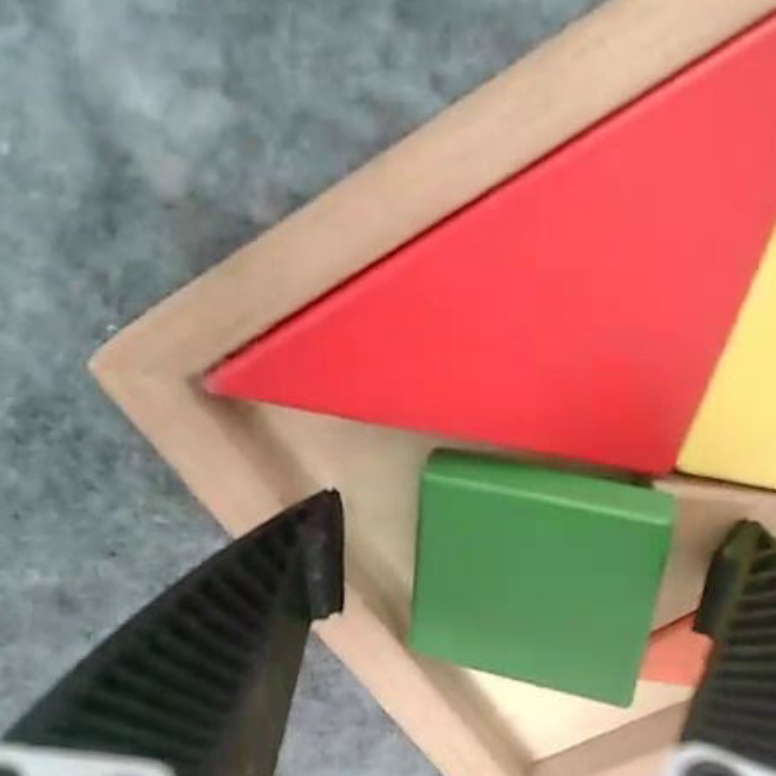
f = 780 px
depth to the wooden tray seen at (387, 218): 10 cm
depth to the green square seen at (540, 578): 12 cm
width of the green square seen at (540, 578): 4 cm
